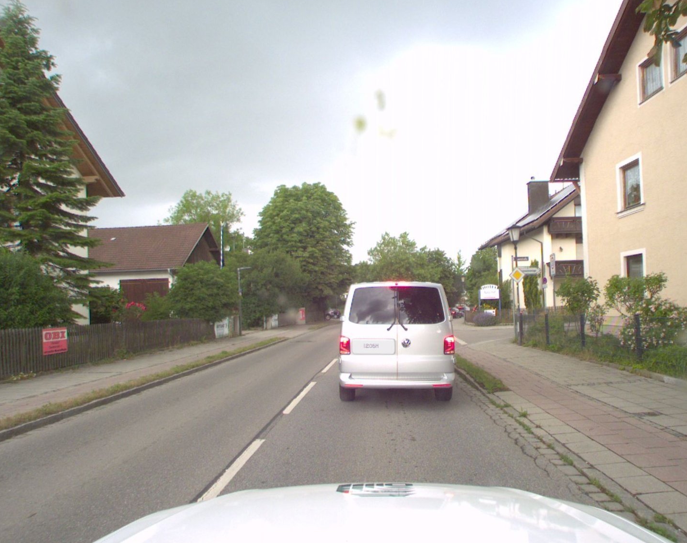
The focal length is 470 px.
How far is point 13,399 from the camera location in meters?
8.02

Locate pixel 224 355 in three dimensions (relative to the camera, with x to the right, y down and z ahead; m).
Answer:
(-3.64, 2.58, 14.47)

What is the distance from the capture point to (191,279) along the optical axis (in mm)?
21335

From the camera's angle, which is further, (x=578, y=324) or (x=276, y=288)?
(x=276, y=288)

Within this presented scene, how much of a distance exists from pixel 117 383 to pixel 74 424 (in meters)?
3.22

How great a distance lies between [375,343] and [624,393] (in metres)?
4.05

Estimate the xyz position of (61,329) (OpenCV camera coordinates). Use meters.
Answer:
(-6.87, 1.42, 11.74)

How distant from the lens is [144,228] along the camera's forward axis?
42.0m

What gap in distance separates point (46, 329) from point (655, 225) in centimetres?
1611

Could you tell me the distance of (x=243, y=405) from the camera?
7420 mm

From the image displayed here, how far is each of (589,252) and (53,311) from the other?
1674 centimetres

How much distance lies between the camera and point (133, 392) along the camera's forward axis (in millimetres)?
8829

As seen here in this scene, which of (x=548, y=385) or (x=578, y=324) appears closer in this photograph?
(x=548, y=385)

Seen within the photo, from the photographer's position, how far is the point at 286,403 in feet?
24.7

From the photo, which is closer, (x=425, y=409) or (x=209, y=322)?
(x=425, y=409)

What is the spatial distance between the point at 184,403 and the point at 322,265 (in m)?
38.0

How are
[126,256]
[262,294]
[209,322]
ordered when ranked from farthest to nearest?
[126,256], [262,294], [209,322]

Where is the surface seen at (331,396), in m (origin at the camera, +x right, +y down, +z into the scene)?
(-0.20, 2.17, 8.06)

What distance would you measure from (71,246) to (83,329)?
9.31ft

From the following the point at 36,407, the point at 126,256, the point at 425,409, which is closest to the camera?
the point at 425,409

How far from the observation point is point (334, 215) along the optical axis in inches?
1946

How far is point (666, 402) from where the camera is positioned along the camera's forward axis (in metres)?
6.28

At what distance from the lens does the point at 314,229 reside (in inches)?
1832
